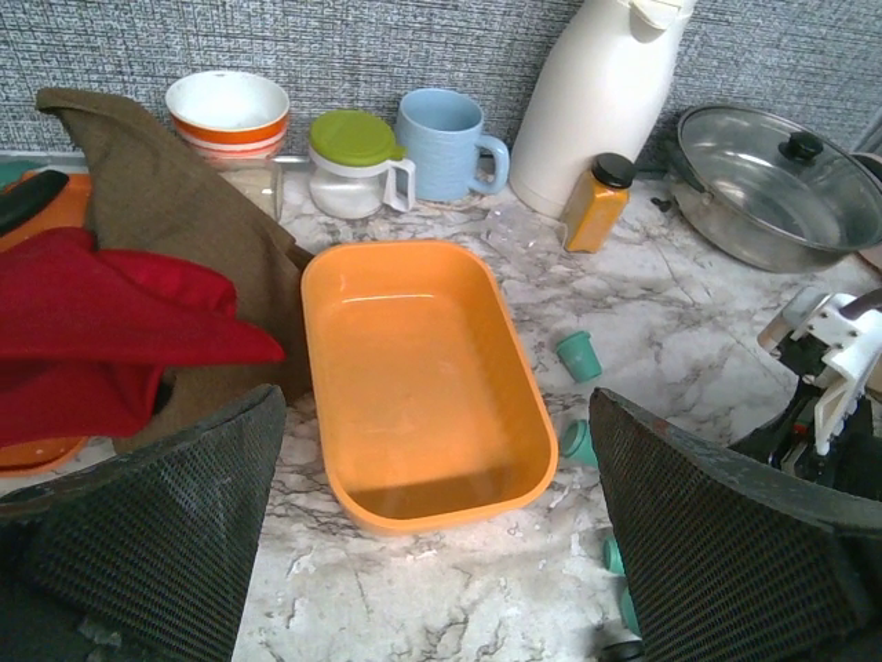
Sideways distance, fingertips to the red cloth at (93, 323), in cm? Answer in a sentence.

To line the gripper up with the red cloth at (93, 323), it needs to move 23 centimeters left.

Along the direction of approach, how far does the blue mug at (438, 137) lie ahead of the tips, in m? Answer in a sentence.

The approach-axis offset between the TCP and the blue mug at (438, 137) is 0.41 meters.

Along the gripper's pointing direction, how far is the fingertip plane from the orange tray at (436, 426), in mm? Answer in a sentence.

Measured along the approach axis, the fingertips are short of the orange tray at (436, 426) by 141 millimeters.

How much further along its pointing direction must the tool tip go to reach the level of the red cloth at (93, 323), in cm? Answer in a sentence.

The approach depth from the fingertips to the red cloth at (93, 323) is about 16 centimeters.

